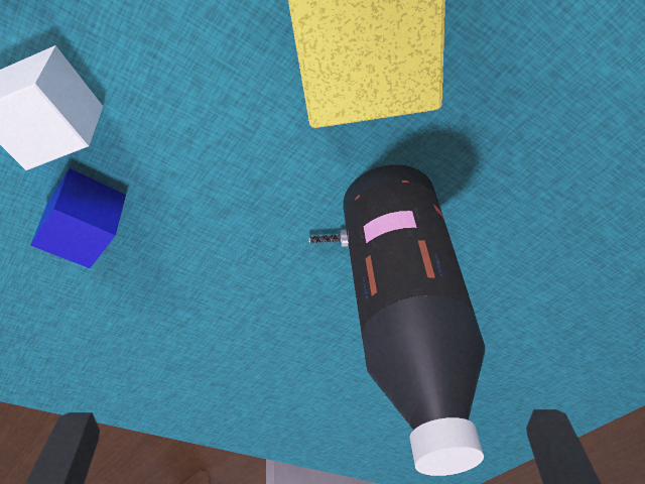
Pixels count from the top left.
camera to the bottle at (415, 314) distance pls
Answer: 264 mm or so.
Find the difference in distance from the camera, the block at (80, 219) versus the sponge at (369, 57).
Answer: About 46 mm further away.
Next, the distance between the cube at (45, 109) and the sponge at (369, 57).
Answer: Around 151 mm.
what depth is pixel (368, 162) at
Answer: Pixel (368, 162) sits about 338 mm away.
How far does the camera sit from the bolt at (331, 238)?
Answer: Depth: 373 mm.
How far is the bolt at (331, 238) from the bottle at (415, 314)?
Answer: ~121 mm
